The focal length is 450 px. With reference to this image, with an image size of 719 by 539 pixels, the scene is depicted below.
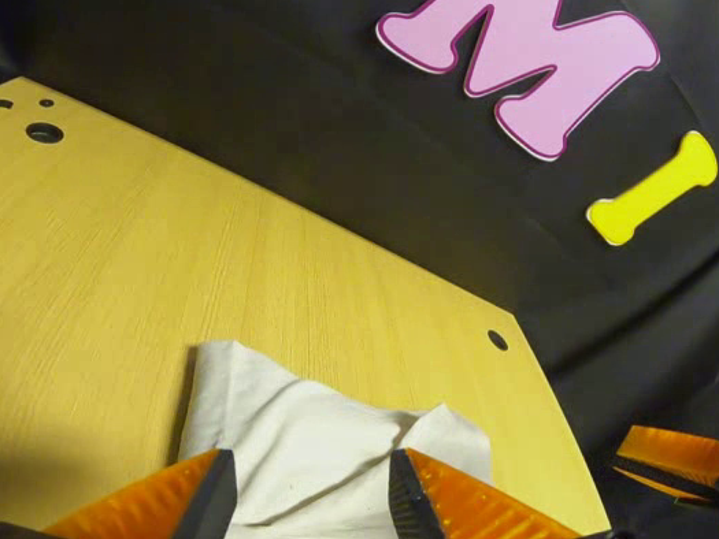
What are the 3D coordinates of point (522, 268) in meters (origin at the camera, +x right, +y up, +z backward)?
(0.330, 0.000, -0.843)

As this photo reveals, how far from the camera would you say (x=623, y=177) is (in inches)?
25.78

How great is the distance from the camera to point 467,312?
850 millimetres

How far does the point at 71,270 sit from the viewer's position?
0.354m

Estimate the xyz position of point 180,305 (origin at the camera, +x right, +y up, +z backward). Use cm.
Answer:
(-18.0, -4.3, -41.4)

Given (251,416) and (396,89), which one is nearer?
(251,416)

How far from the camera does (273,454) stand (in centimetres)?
29.1

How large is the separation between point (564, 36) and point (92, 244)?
0.630 m

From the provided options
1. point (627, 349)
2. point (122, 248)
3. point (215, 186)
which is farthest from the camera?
point (627, 349)

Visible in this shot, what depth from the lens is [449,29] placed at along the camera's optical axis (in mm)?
449

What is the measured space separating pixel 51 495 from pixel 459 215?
0.694 metres

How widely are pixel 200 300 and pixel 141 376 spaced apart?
13.4 cm

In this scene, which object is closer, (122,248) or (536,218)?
(122,248)

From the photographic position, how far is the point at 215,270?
1.608 ft

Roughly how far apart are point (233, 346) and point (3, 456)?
0.215 m

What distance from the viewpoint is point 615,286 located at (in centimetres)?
91.0

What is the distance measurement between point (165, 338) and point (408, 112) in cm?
43.7

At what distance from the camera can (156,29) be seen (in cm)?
42.8

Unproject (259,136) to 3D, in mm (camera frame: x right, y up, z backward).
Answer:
(-138, 213, -577)

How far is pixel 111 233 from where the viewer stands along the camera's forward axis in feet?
1.392

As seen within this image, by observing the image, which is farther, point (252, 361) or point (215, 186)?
point (215, 186)

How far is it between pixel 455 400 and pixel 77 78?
0.766 metres

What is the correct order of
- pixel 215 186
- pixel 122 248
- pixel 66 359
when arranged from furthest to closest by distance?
pixel 215 186, pixel 122 248, pixel 66 359
